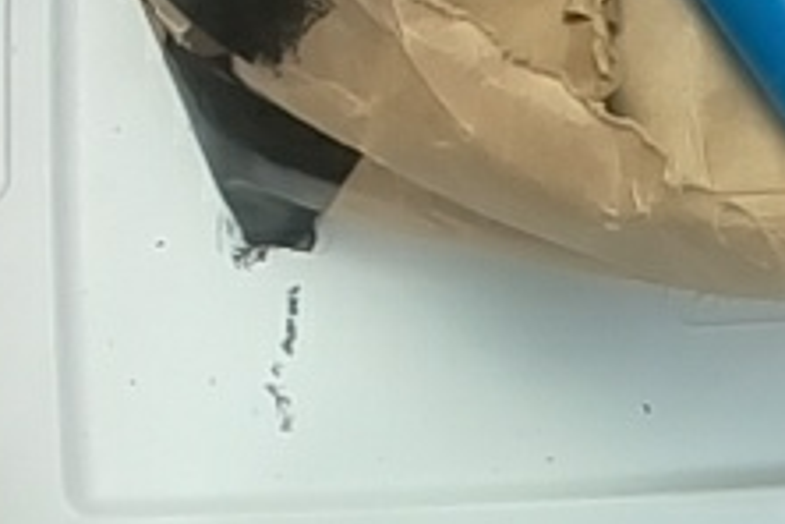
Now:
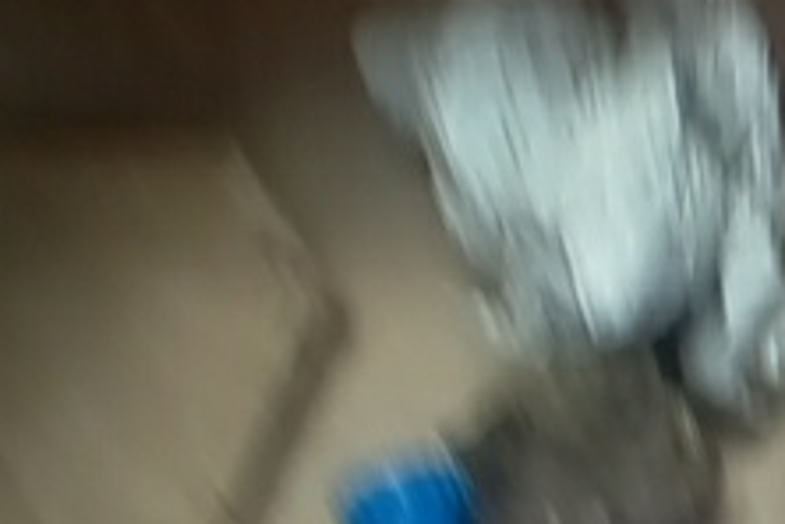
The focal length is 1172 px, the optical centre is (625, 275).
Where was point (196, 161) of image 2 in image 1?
out of view
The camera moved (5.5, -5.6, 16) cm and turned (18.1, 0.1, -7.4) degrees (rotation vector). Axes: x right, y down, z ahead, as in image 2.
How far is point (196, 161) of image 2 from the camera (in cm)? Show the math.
In image 1: out of view, so can't triangulate
Depth ≈ 18.1 cm
